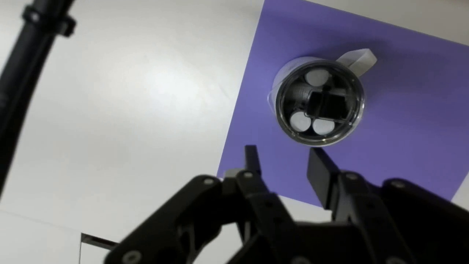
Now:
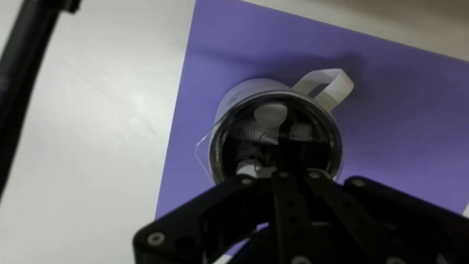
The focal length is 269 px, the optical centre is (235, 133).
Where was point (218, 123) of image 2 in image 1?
[285, 80]
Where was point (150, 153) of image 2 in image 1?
[222, 111]
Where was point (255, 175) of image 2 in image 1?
[308, 118]
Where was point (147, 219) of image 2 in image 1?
[215, 162]
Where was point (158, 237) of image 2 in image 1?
on the gripper
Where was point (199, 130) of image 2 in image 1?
[260, 94]
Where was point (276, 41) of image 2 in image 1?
[325, 27]
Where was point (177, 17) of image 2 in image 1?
[251, 8]
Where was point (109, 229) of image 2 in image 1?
[187, 167]
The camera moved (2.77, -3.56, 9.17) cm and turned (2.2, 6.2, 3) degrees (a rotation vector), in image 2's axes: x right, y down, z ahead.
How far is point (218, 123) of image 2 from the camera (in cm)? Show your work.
Same point in image 1: (285, 80)
Lens distortion: small
With the camera's turn undone = (285, 80) rotated by (-2.2, -6.2, -3) degrees = (253, 90)
Parallax in x = 253 − 218 = 35 px
Pixels from centre = 253 − 235 = 18 px
Depth = (focal length × move right − pixels from centre × move ahead) ÷ parallax = (269 × 2.77 − 18 × 9.17) ÷ 35 = (745.13 − 165.06) ÷ 35 = 580.07 ÷ 35 = 16.6 cm
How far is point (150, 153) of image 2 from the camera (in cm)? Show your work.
Same point in image 1: (222, 111)
Lens distortion: small
With the camera's turn undone = (222, 111) rotated by (-2.2, -6.2, -3) degrees = (192, 123)
Parallax in x = 192 − 150 = 42 px
Pixels from centre = 192 − 235 = -43 px
Depth = (focal length × move right − pixels from centre × move ahead) ÷ parallax = (269 × 2.77 − (-43) × 9.17) ÷ 42 = (745.13 − (-394.31)) ÷ 42 = 1139.44 ÷ 42 = 27.1 cm
